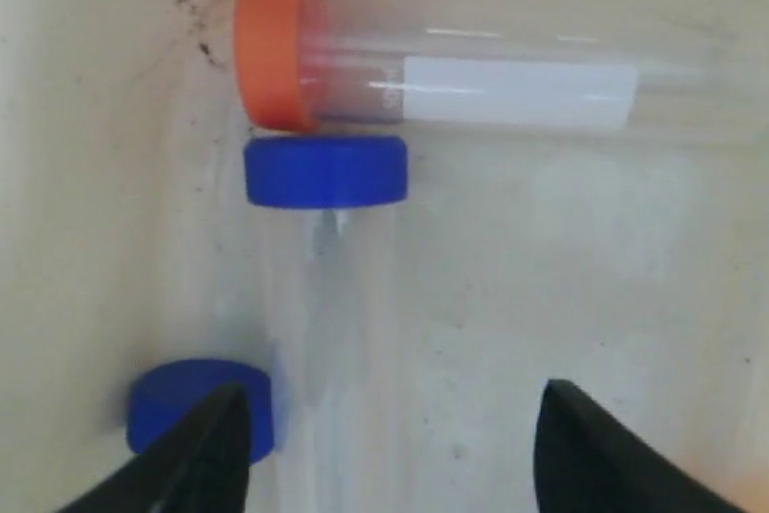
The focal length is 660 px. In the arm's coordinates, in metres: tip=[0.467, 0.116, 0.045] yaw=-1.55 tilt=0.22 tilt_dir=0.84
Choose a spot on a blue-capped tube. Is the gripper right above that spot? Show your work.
Blue-capped tube: pixel (328, 270)
Spot straight below the gripper: (421, 346)
Error right in the picture ~ -0.024 m
Error up in the picture ~ 0.017 m
Picture right, in the arm's axes = (cos(yaw), sin(yaw)) = (cos(-1.55), sin(-1.55)) = (0.021, -1.000)
Picture up, in the arm's axes = (-sin(yaw), cos(yaw)) = (1.000, 0.021)
Move = error right * picture right + error up * picture up = -0.024 * (0.021, -1.000) + 0.017 * (1.000, 0.021) = (0.016, 0.024) m
New position = tip + move = (0.467, 0.116) + (0.016, 0.024) = (0.483, 0.140) m
Length of the move = sqrt(0.016**2 + 0.024**2) = 0.029 m
Lined up (within 0.02 m)? 0.029 >= 0.02, so no
